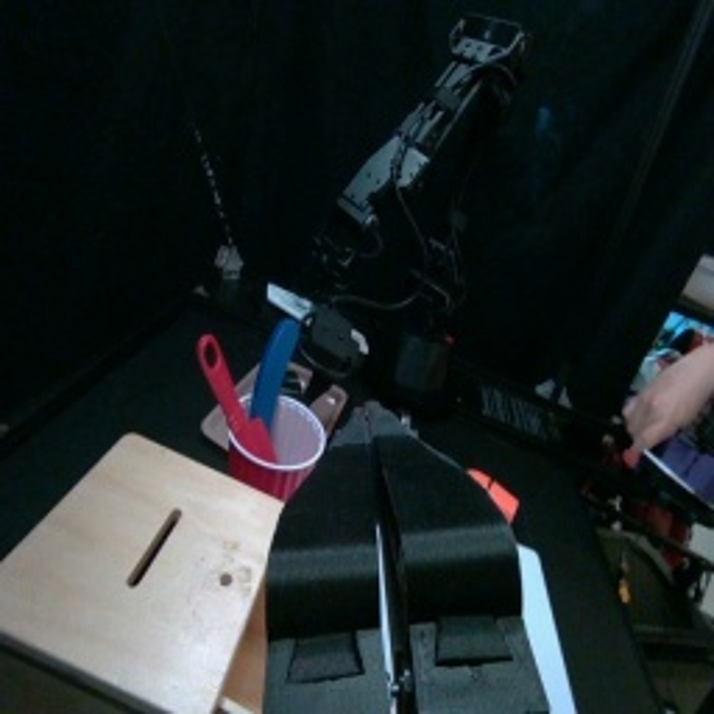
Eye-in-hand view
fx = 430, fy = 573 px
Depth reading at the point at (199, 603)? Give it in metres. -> 0.287
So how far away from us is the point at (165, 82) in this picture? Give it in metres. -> 0.662
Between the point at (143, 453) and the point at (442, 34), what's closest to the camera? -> point at (143, 453)
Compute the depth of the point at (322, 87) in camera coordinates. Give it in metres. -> 0.903
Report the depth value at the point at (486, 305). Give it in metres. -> 0.934
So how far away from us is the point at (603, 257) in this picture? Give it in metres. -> 0.855
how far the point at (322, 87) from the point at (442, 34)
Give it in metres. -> 0.254
